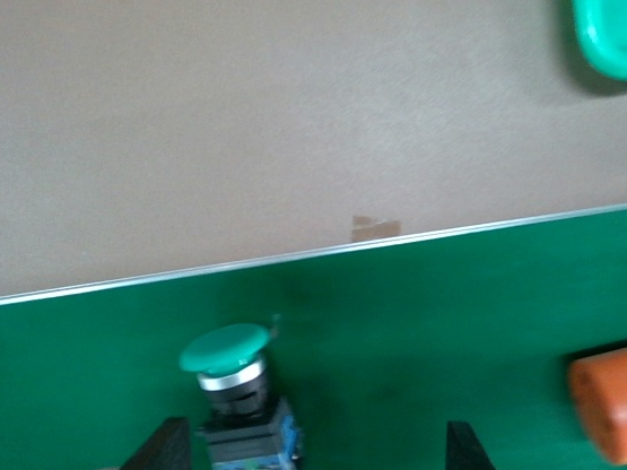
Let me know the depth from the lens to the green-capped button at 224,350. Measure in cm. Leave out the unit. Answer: 18.9
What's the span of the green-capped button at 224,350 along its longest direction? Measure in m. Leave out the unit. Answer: 0.041
